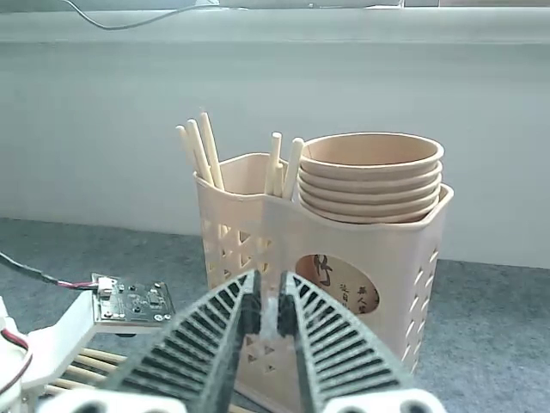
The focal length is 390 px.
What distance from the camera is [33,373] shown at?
0.176 metres

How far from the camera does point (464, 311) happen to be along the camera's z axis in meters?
0.375

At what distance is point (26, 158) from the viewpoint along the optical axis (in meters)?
0.555

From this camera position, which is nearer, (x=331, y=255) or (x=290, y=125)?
(x=331, y=255)

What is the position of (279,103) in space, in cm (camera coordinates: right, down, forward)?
(-0.6, -12.0, 44.9)

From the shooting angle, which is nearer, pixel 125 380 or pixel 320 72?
pixel 125 380

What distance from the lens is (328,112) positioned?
440 mm

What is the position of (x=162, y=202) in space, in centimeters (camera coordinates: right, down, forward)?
(-16.7, -0.6, 53.1)

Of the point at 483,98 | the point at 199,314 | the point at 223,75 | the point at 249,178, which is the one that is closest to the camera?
the point at 199,314

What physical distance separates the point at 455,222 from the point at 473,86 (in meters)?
0.152

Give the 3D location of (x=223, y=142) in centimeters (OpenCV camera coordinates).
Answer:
(-7.7, -8.0, 48.2)

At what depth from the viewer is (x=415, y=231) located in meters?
0.177

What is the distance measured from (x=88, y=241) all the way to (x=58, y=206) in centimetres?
10.3

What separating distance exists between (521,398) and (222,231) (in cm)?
24.6

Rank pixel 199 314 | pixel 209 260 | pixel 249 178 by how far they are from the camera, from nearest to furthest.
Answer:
1. pixel 199 314
2. pixel 209 260
3. pixel 249 178

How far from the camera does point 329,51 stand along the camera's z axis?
0.416 m

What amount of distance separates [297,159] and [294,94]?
10.80 inches

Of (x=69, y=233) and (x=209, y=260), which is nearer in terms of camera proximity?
(x=209, y=260)

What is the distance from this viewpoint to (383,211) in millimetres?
178

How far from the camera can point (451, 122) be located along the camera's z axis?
0.416 m

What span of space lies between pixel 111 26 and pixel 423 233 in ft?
1.390

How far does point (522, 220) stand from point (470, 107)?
14.3cm

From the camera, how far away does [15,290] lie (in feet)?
1.329
